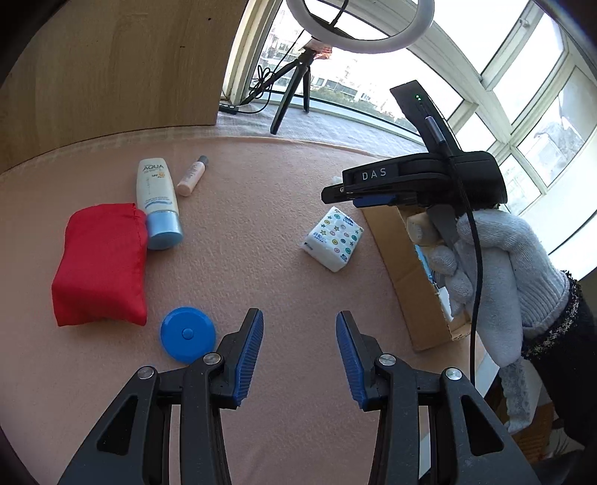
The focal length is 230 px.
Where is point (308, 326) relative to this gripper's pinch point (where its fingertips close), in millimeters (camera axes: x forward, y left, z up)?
(99, -9, -40)

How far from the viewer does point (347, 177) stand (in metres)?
0.178

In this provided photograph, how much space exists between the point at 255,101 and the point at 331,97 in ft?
0.817

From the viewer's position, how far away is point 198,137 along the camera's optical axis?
0.323 metres

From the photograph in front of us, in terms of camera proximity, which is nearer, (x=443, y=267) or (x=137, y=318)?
(x=137, y=318)

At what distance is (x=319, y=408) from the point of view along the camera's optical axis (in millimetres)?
186

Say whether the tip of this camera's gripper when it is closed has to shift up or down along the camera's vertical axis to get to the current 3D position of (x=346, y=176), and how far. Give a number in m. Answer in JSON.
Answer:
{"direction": "up", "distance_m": 0.098}

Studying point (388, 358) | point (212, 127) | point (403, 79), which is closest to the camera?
point (388, 358)

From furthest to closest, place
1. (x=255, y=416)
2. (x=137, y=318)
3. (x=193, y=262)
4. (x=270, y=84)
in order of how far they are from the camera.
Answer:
(x=270, y=84) > (x=193, y=262) > (x=255, y=416) > (x=137, y=318)

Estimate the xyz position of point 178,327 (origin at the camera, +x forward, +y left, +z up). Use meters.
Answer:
(0.170, 0.104, -0.063)

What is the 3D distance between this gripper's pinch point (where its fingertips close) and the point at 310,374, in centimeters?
11.0

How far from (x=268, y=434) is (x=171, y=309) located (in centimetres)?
14.6

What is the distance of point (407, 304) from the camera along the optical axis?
0.899ft

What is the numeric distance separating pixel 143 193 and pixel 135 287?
11.9cm

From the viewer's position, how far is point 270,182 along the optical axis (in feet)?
1.058

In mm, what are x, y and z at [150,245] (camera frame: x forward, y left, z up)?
(194, 148, 9)

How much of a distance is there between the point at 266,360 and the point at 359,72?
0.742 m

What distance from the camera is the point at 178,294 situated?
19.7cm

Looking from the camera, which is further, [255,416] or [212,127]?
[212,127]

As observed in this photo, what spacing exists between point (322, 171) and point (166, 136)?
0.284m

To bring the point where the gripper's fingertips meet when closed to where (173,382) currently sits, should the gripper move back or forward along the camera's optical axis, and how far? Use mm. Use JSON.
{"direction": "back", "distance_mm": 65}

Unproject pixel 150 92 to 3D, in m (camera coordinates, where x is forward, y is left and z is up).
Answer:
(0.251, 0.249, 0.271)

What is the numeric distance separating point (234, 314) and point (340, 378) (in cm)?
12.5

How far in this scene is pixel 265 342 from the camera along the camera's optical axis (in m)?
0.206

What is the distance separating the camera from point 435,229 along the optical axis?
17.6 cm

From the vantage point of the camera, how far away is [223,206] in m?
0.270

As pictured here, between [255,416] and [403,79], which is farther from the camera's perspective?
[403,79]
